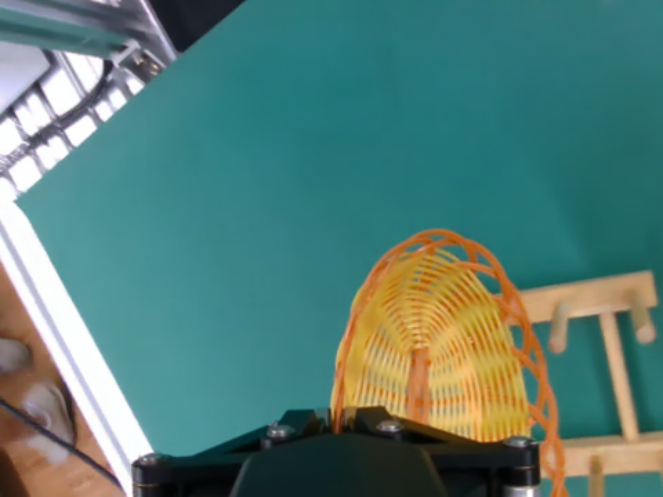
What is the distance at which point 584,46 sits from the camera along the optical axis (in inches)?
15.94

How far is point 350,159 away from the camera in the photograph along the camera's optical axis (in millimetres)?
476

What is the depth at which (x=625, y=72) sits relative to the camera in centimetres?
39.9

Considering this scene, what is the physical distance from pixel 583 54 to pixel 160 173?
34.3 cm

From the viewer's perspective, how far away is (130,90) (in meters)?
0.55

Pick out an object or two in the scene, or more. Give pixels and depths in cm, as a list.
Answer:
- dish rack (586,294): 41.3 cm

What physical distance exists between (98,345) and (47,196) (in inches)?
5.80

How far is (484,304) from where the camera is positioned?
261mm

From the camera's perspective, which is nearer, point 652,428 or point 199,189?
point 652,428

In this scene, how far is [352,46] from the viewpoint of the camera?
46.2 cm

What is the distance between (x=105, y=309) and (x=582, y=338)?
41.4 centimetres

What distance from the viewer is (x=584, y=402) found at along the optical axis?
1.438 ft

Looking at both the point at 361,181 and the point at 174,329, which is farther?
the point at 174,329

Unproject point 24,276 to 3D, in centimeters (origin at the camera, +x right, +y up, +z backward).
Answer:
(-30.4, -2.8, -62.5)

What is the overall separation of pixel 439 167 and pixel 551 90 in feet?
0.29

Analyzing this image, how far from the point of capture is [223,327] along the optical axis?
0.54 metres

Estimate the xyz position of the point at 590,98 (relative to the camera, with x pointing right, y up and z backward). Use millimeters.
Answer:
(169, 98, -408)

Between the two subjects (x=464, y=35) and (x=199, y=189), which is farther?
(x=199, y=189)
